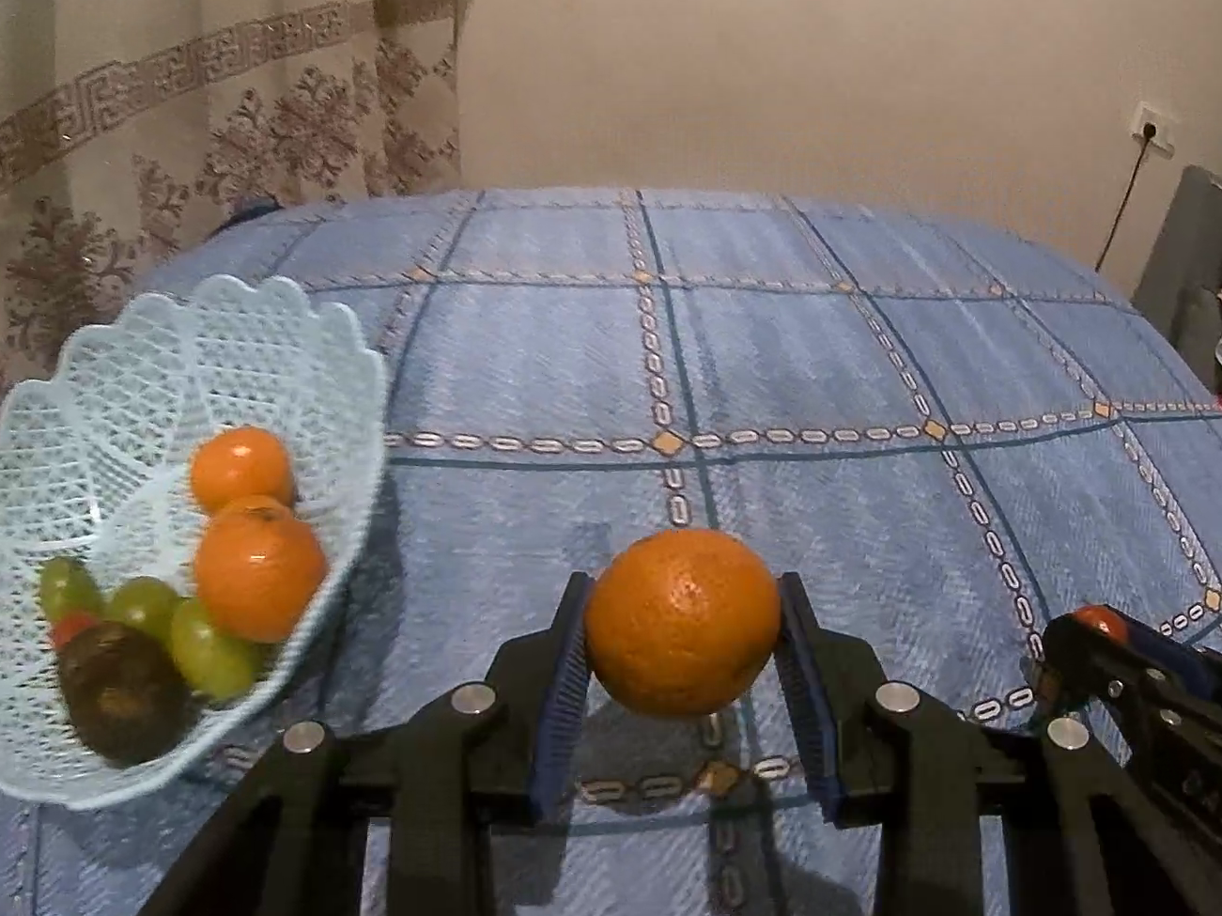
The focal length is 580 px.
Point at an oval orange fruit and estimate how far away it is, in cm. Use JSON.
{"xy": [684, 612], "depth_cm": 9.5}
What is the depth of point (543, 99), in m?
0.888
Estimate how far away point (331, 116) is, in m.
0.479
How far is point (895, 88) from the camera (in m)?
0.902
